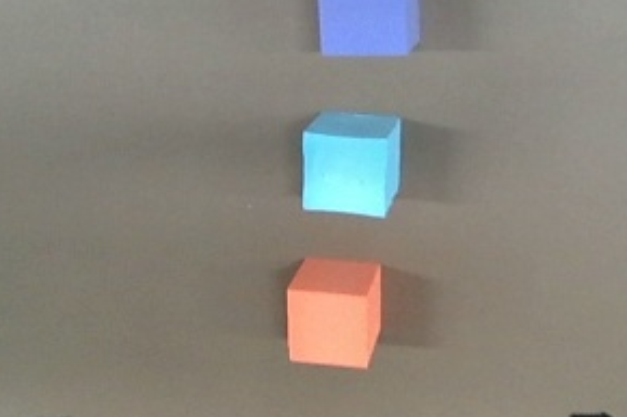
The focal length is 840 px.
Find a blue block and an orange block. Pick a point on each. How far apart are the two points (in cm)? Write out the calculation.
Blue block: at (366, 1), depth: about 56.7 cm
Orange block: at (334, 294), depth: about 62.7 cm
Offset across the image: about 21.3 cm
Depth offset = 62.7 - 56.7 = 6.0 cm
Straight-line distance = sqrt(offset across the image^2 + depth offset^2) = sqrt(21.3^2 + 6.0^2) = 22.1 cm
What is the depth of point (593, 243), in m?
0.639
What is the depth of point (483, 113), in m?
0.631
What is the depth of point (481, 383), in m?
0.689
